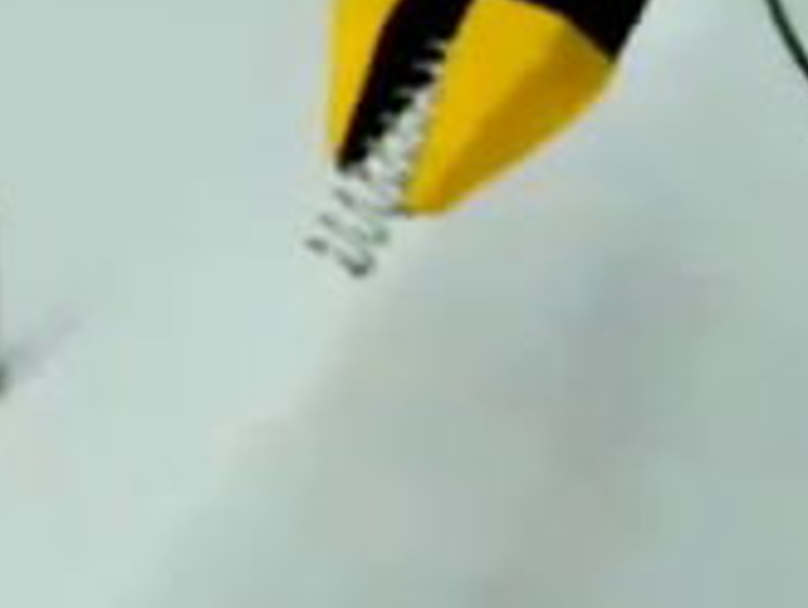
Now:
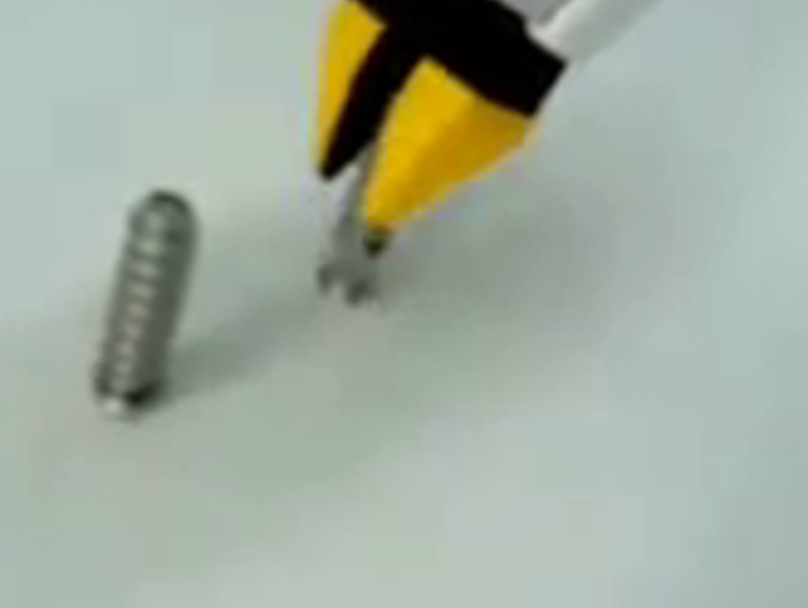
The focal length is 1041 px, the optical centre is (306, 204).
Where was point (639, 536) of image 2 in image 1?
[352, 600]
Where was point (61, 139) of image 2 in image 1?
out of view
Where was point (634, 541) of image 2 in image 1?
[347, 607]
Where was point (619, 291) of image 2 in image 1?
[310, 307]
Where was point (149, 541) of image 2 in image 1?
out of view
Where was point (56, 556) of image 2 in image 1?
out of view
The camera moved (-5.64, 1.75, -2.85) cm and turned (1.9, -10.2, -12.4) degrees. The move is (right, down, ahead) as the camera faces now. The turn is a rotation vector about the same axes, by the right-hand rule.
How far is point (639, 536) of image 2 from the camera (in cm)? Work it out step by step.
In image 1: (352, 600)
Lens distortion: too large to triangulate
Depth by eye: about 25.1 cm
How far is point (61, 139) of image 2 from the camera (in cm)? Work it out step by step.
In image 1: out of view, so can't triangulate
Depth by eye: about 32.1 cm
